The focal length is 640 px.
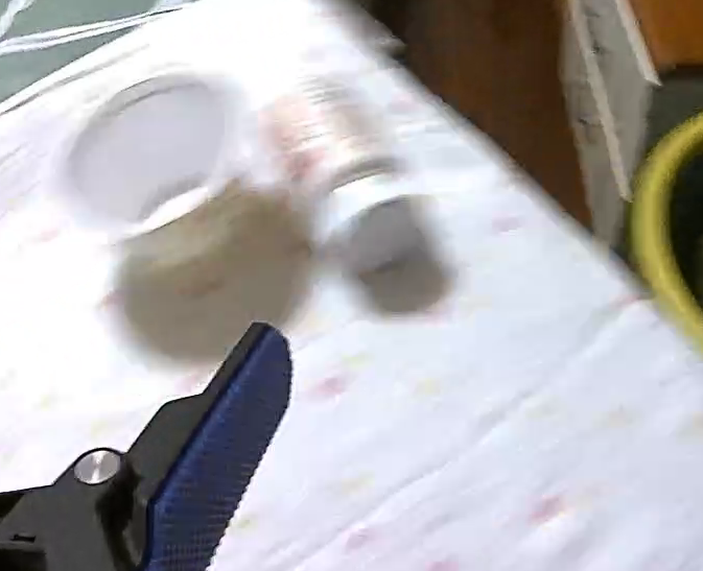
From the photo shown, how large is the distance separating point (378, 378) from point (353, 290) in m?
0.040

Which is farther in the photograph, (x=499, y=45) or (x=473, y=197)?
(x=499, y=45)

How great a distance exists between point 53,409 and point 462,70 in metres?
1.445

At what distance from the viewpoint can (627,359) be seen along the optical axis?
220 mm

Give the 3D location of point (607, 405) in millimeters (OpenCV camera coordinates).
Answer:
(88, 45, 212)

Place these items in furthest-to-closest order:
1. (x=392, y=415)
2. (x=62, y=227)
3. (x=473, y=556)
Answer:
1. (x=62, y=227)
2. (x=392, y=415)
3. (x=473, y=556)

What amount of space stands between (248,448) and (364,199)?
0.477 feet

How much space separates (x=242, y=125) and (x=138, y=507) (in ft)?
0.649

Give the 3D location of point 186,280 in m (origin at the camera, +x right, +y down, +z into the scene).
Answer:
(-0.072, 0.000, 0.274)

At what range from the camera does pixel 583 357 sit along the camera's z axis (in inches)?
8.86

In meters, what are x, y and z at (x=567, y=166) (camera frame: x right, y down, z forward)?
(0.446, -0.244, 1.259)

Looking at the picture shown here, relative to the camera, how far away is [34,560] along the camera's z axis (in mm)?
73

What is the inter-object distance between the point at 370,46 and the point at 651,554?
0.283 meters

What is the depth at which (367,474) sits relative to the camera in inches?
8.51

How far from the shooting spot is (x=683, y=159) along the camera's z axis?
0.334 m

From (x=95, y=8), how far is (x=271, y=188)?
63.7cm

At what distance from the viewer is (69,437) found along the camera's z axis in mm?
240

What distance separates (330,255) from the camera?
0.269 metres

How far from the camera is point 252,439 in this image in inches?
4.05

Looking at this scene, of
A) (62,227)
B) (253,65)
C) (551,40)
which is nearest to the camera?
(62,227)

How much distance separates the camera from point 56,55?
0.709 m

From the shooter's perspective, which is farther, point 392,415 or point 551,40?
point 551,40

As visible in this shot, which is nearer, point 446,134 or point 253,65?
point 446,134
